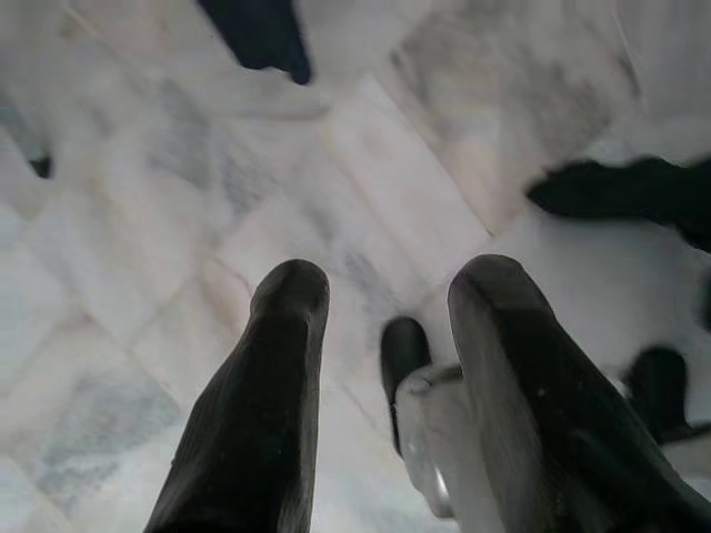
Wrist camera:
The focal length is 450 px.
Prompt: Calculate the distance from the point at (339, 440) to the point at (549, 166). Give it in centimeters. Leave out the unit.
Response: 46.8

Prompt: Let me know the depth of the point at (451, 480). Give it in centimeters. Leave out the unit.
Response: 25.0

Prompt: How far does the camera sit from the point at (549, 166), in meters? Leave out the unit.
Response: 0.616

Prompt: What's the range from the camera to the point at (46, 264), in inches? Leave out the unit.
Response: 24.8

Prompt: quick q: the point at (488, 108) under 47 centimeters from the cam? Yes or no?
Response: no

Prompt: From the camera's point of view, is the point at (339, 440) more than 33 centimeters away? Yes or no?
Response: yes

